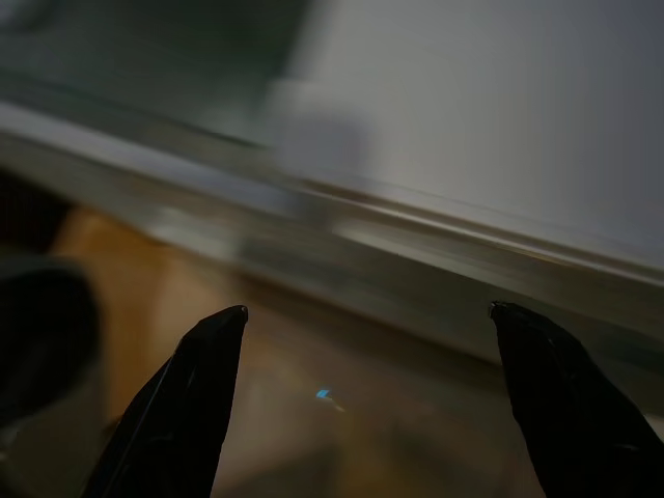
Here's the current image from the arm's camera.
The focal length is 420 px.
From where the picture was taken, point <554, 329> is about 0.090 m away.
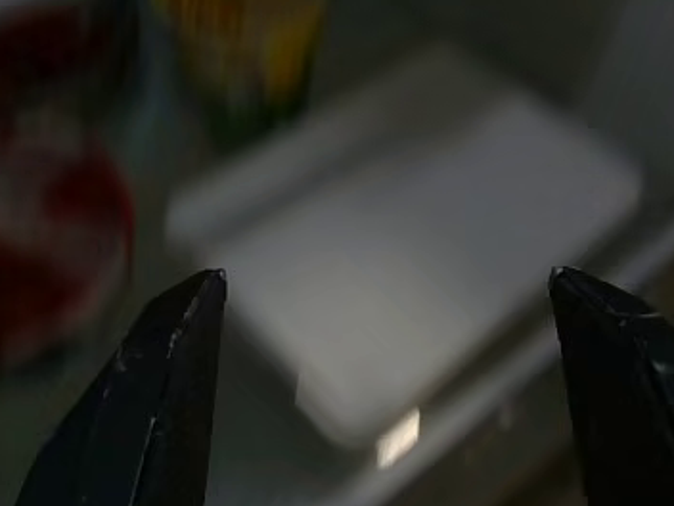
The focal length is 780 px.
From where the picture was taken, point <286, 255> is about 0.385 m away.
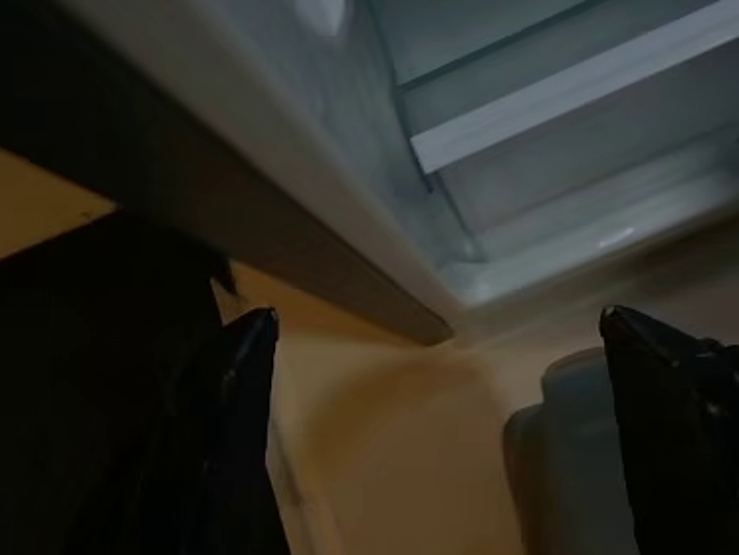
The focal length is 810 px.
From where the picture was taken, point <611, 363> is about 0.111 m away.
